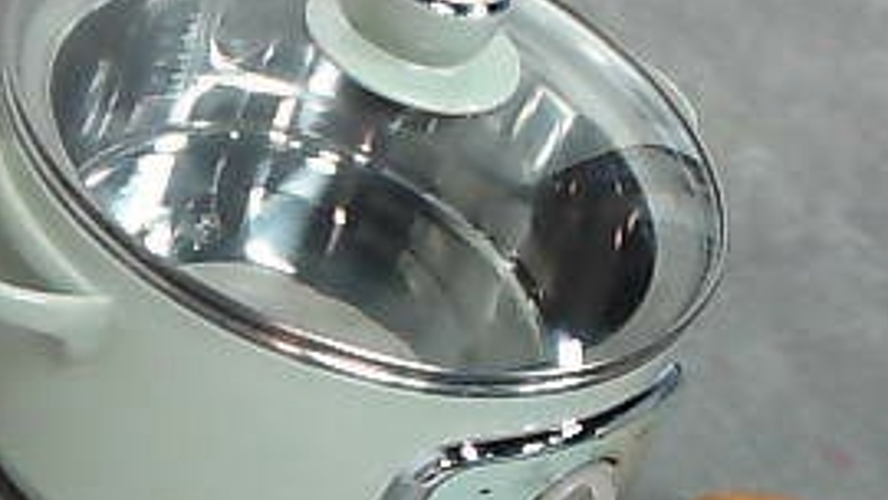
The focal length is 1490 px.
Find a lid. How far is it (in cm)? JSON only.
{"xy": [475, 218], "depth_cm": 56.7}
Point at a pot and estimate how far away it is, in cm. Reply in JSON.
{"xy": [327, 261], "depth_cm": 58.4}
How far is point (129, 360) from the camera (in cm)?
41.0
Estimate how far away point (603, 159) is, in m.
0.54
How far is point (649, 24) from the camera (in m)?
0.88
